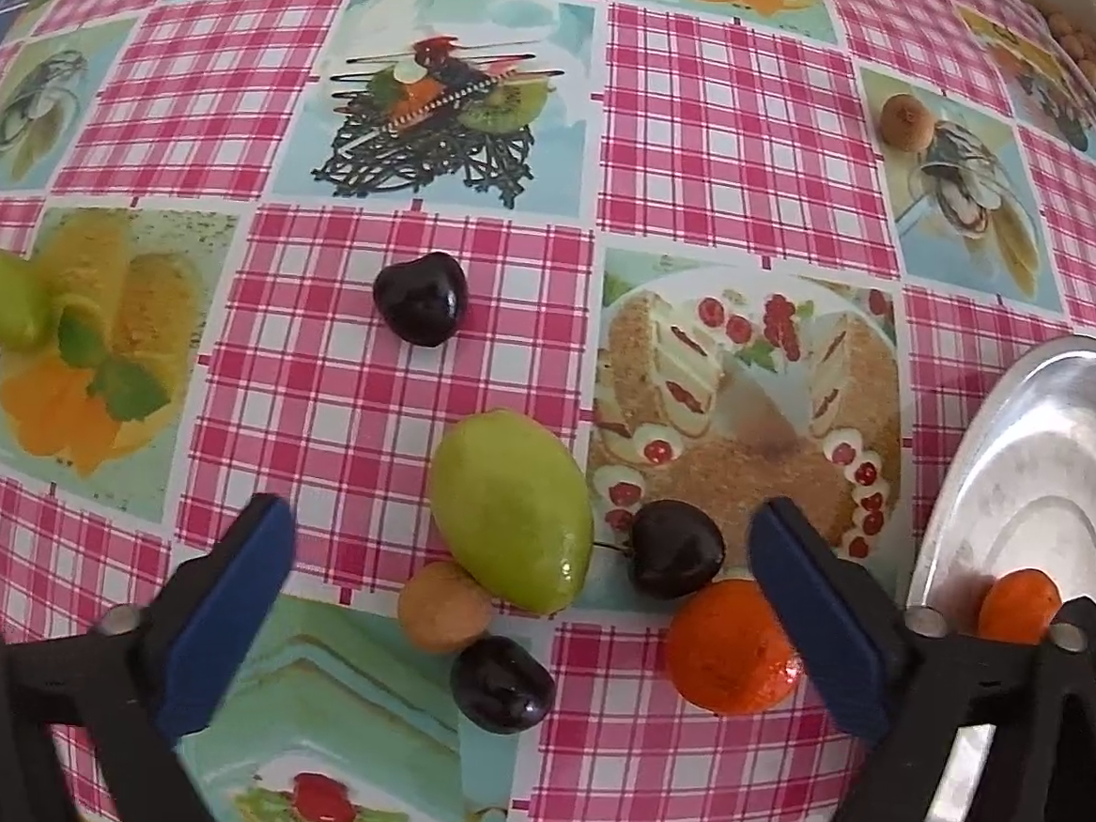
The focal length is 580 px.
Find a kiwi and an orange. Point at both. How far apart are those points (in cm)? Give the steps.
Kiwi: pixel (509, 110), depth ≈ 20.9 cm
Orange: pixel (733, 660), depth ≈ 11.5 cm
Difference across the image ≈ 17.2 cm
Depth difference = 20.9 − 11.5 = 9.4 cm
Distance = √(difference across the image² + depth difference²) = √(17.2² + 9.4²) = 19.6 cm
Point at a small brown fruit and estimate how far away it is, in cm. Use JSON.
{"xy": [441, 606], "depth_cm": 13.3}
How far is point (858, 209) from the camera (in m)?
0.199
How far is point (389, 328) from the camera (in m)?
0.168
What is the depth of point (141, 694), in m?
0.053
